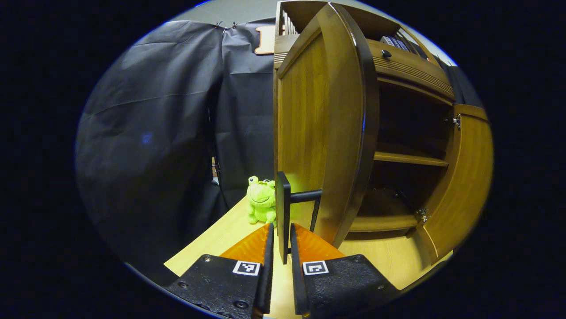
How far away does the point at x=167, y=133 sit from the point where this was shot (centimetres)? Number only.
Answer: 40.0
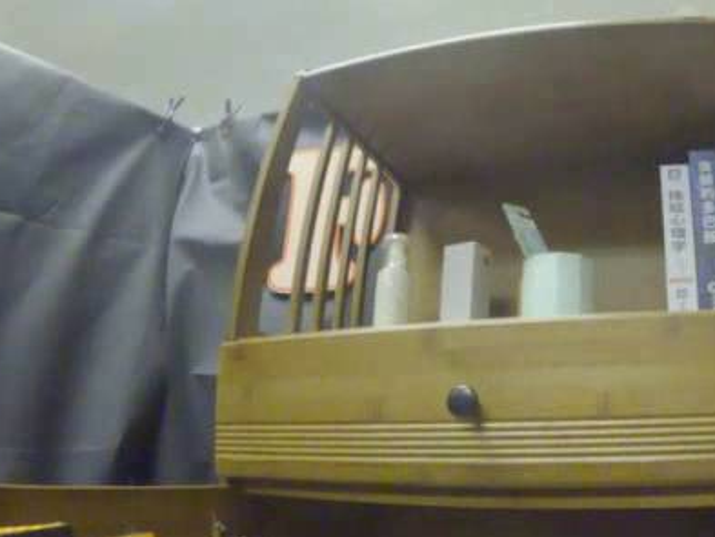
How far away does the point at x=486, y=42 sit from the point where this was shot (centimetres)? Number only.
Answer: 62.9
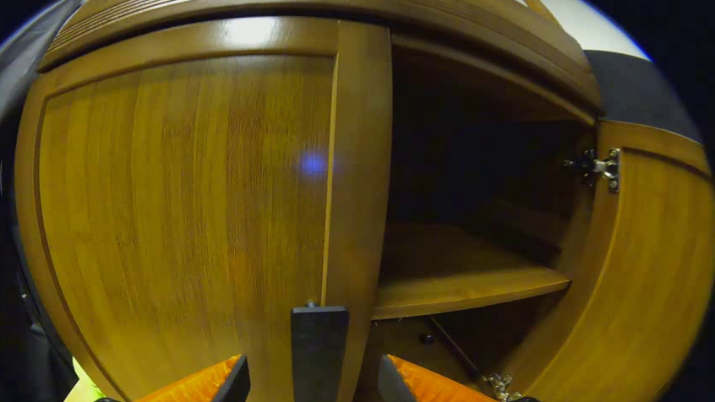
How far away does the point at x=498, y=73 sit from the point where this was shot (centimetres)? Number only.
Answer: 17.9
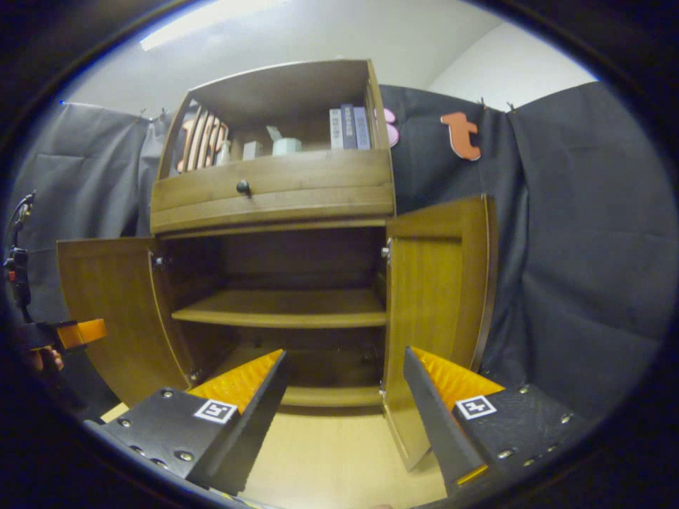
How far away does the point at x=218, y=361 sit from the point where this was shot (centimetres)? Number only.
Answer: 53.8
